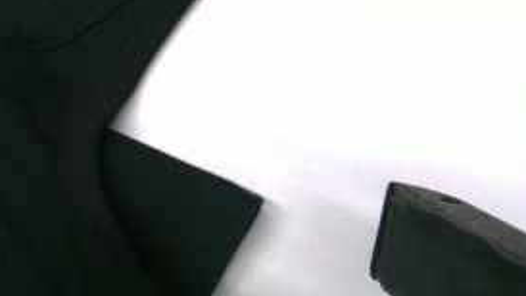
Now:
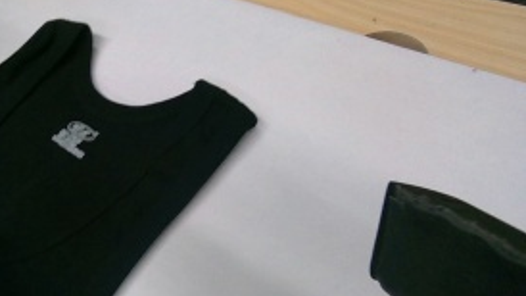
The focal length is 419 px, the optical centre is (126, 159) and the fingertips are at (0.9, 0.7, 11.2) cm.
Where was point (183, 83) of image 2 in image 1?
out of view
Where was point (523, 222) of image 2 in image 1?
out of view
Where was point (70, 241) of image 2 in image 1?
[100, 25]
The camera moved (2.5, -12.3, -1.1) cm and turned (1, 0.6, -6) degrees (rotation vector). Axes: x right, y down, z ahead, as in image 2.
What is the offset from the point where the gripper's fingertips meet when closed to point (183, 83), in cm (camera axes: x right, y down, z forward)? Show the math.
Match in image 1: out of view, so can't triangulate
Depth by eye ≈ 30.3 cm
Right of the camera = (x - centre x) * depth / focal length = (183 - 126) * 30.3 / 419 = 4.1 cm
Down from the camera = (y - centre y) * depth / focal length = (83 - 159) * 30.3 / 419 = -5.5 cm
From the fingertips = (right, down, depth) - fingertips = (4.1, -5.5, 30.3) - (0.9, 0.7, 11.2) = (3.2, -6.2, 19.1) cm
Is that point where the fingertips would close? no
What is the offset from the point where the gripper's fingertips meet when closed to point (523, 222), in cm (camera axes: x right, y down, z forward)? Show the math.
Match in image 1: out of view, so can't triangulate
Depth by eye ≈ 20.4 cm
Right of the camera ≈ 19.5 cm
Down from the camera ≈ 3.1 cm
From the fingertips = (right, down, depth) - fingertips = (19.5, 3.1, 20.4) - (0.9, 0.7, 11.2) = (18.6, 2.4, 9.2) cm
Is that point where the fingertips would close? no
